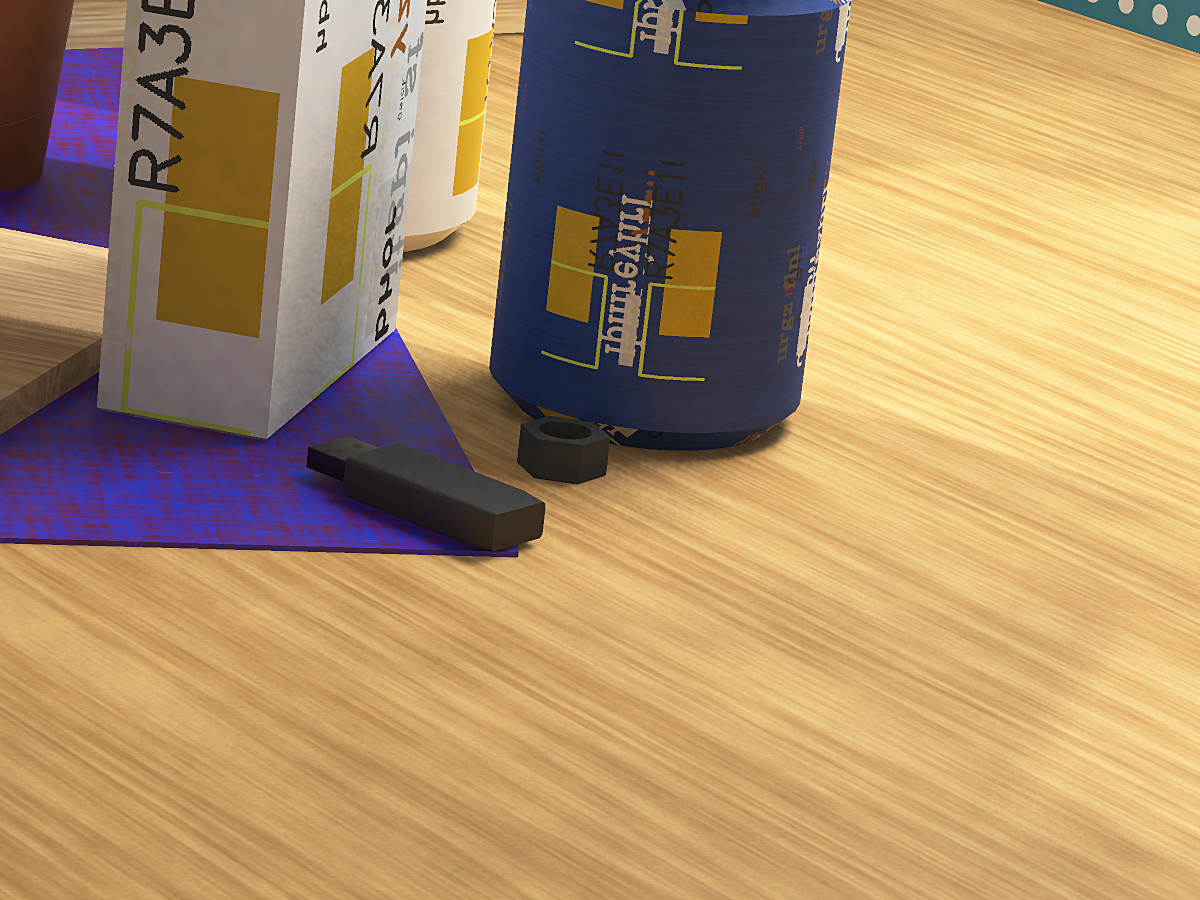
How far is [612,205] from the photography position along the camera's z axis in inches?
35.04

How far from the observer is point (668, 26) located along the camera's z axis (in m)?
0.876

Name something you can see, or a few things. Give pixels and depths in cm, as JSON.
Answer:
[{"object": "USB stick", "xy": [431, 492], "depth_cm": 84.2}]

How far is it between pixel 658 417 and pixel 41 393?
12.6 centimetres

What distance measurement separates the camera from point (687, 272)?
2.928 feet

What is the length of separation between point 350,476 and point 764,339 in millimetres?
101

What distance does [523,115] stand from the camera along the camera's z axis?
35.66 inches

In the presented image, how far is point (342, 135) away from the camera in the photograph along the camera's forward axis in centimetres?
89.8

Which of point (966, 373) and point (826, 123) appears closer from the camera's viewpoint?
point (826, 123)

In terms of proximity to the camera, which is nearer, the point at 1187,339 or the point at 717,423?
the point at 717,423

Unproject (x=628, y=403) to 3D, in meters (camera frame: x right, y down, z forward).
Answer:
(0.006, -0.010, 0.901)

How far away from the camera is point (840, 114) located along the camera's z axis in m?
1.209

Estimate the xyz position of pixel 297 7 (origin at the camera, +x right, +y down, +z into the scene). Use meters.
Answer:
(-0.059, -0.087, 0.856)

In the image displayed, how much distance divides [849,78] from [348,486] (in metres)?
0.429

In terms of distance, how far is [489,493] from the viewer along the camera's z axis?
0.843 metres

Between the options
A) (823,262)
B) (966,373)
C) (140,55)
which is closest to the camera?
(140,55)

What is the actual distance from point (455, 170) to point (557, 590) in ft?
0.729

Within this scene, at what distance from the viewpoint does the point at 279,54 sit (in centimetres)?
86.0
